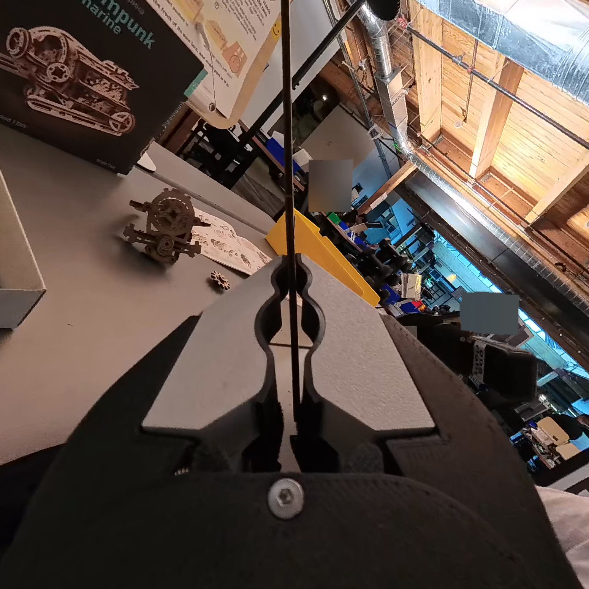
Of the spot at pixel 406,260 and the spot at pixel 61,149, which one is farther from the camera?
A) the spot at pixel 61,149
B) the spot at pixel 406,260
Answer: B
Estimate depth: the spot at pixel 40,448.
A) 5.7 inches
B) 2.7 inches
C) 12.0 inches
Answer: A
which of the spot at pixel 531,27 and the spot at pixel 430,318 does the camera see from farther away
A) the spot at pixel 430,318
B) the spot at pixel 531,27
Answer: B
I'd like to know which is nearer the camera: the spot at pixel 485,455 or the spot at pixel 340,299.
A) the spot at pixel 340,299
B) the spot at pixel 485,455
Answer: B
